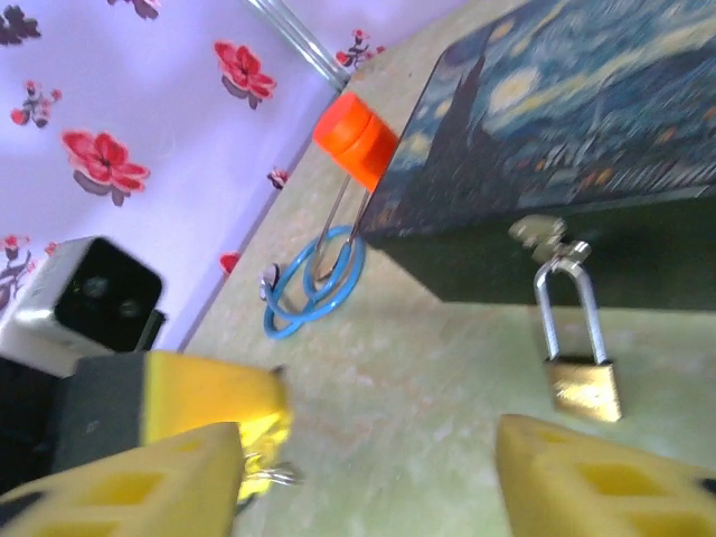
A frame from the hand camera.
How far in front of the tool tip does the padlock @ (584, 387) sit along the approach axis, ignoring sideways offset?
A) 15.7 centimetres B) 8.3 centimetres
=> B)
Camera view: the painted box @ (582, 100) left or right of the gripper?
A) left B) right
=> B)
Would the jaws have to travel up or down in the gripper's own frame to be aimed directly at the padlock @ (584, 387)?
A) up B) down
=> B)
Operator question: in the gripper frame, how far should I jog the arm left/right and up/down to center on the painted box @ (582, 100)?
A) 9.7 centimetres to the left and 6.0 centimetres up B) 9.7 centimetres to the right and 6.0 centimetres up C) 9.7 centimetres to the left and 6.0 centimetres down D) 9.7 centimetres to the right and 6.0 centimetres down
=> B)
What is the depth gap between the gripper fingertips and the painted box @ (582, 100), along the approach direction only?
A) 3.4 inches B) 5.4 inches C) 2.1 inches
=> B)
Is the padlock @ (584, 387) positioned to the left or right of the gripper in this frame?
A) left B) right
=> B)
